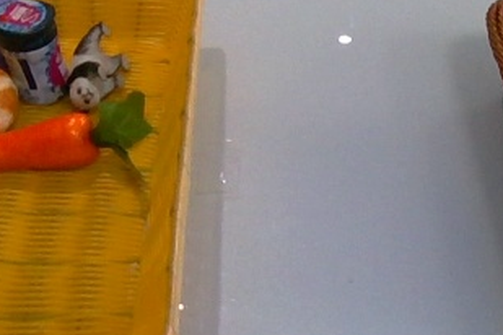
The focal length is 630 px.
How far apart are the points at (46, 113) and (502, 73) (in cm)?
37.9
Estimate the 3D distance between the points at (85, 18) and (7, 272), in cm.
26.6
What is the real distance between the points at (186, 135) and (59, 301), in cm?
14.9
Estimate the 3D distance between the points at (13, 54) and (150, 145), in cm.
13.7
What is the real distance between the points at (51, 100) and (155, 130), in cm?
11.1
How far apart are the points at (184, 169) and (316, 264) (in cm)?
12.4
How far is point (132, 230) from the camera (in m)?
0.491
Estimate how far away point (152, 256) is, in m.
0.431
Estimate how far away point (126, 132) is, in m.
0.516
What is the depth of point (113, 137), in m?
0.501
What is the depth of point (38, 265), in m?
0.475
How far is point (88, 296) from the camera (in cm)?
45.7
